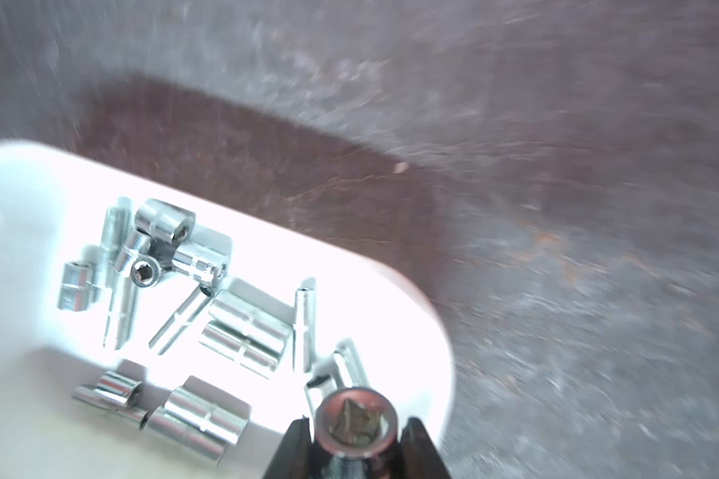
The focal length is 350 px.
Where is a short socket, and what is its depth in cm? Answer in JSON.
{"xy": [78, 270], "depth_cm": 21.1}
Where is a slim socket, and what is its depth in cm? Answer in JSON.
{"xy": [232, 311], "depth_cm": 20.4}
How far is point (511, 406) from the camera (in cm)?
21.2
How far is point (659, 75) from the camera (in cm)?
20.1
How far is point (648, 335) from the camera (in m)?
0.206
